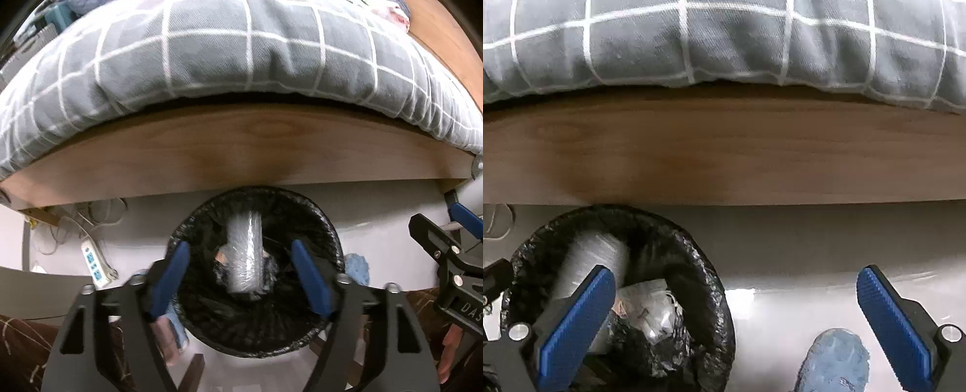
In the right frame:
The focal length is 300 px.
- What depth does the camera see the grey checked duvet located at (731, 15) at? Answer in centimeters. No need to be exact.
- around 12 centimeters
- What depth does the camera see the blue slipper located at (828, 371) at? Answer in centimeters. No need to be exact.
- around 41 centimeters
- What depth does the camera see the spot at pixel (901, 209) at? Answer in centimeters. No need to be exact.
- around 59 centimeters
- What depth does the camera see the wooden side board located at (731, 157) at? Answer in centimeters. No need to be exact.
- around 24 centimeters
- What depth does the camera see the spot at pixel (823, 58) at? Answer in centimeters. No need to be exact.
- around 13 centimeters
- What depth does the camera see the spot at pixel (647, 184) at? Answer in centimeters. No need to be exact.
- around 29 centimeters
